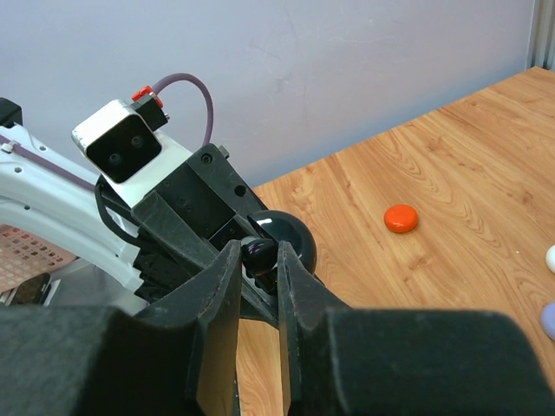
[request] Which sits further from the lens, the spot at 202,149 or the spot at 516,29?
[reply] The spot at 516,29
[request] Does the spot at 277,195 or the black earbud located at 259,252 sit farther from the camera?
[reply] The spot at 277,195
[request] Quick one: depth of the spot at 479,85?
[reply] Around 715 mm
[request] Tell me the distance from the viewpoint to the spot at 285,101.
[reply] Around 661 mm
